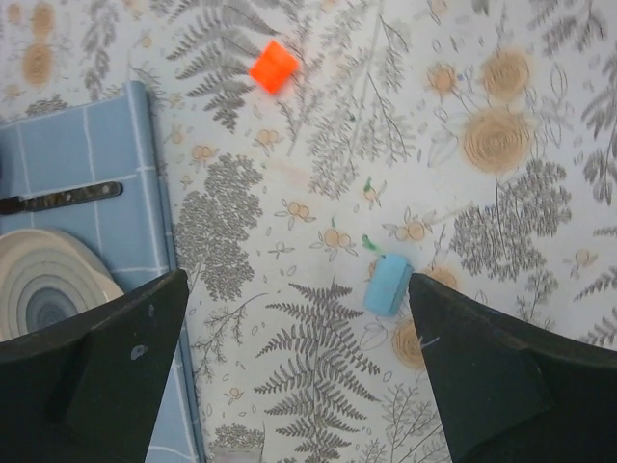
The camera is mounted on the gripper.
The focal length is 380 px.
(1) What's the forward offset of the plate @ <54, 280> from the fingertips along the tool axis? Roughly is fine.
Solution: About 11cm.
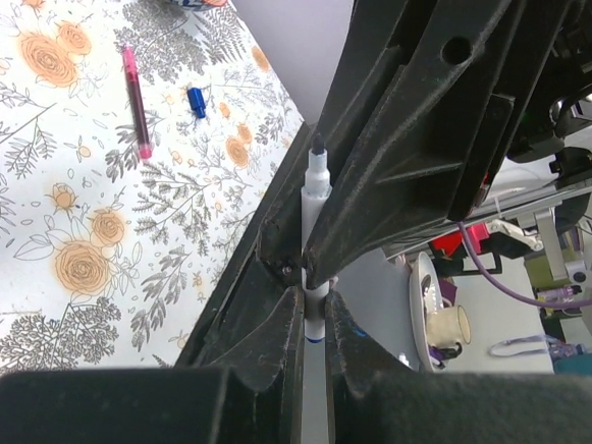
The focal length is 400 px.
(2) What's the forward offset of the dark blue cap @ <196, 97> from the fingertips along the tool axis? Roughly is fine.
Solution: About 33cm.
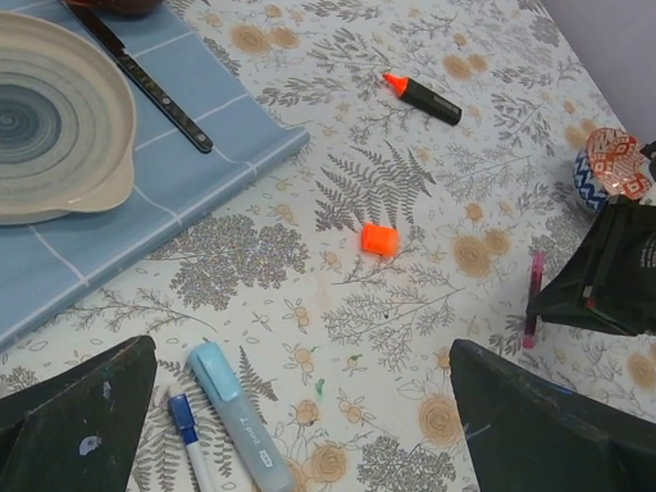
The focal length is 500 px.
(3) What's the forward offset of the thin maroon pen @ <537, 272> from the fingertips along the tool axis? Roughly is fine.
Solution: About 26cm.
